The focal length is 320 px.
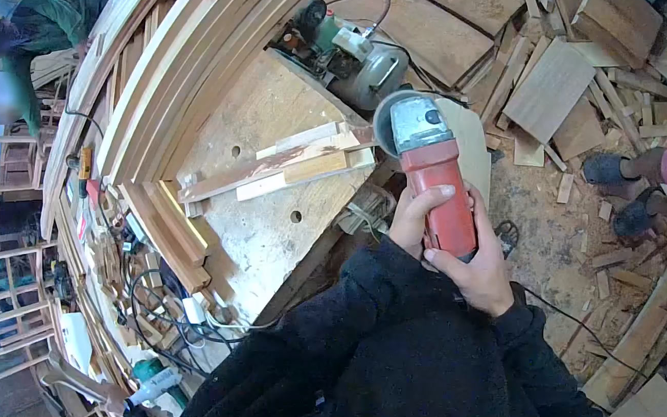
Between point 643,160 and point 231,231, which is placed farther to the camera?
point 643,160

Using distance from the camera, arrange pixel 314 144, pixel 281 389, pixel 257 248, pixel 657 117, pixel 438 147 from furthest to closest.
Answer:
pixel 657 117 → pixel 257 248 → pixel 314 144 → pixel 438 147 → pixel 281 389

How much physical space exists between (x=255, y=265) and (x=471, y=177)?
0.77 metres

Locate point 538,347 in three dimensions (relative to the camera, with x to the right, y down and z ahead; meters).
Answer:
(0.244, 0.170, 0.295)

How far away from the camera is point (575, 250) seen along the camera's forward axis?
937 mm

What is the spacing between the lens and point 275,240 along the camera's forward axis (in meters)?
0.57

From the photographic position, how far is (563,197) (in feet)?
3.11

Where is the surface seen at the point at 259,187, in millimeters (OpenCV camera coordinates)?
(-137, -39, 567)

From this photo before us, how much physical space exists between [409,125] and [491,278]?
0.20m

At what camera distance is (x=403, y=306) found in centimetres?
34.7

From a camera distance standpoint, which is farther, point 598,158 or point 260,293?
point 598,158

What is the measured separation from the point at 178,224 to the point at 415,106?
551mm

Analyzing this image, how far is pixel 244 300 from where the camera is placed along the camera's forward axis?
2.021 ft

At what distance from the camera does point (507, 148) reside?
1.04 m

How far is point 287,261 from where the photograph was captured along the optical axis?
56.5 cm

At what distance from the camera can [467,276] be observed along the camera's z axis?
0.32 meters

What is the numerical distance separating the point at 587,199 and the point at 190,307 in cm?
133.9

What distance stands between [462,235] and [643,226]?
110.4 centimetres

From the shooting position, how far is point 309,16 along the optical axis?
640 millimetres

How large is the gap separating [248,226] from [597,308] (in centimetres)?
129.2

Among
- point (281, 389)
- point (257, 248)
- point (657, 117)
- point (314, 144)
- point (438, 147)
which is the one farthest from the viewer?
point (657, 117)

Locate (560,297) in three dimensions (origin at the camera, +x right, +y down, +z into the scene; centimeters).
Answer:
(88.4, 34.4, 96.2)
